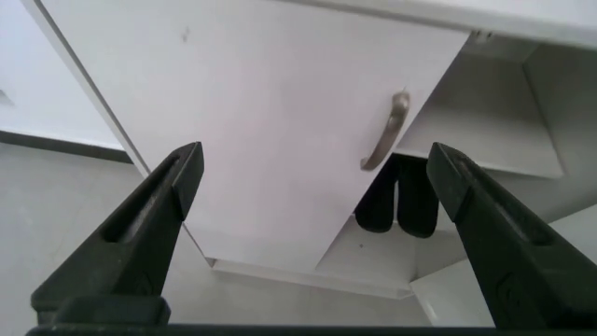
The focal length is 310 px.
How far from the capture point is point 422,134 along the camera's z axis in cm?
42.1

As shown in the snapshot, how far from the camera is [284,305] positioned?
0.78m

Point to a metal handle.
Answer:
(387, 133)

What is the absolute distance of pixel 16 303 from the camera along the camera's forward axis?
2.464 feet

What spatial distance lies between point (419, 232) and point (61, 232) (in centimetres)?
91.8

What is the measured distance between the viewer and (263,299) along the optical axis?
77.8 cm

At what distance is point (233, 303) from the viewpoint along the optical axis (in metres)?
0.78

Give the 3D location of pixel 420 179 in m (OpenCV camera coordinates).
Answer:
(0.229, 0.024, 0.565)

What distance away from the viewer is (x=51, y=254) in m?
0.81

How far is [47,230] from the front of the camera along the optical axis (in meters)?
0.83

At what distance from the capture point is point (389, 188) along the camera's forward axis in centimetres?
57.5

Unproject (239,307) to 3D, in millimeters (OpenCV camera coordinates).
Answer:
(-147, 359, 775)
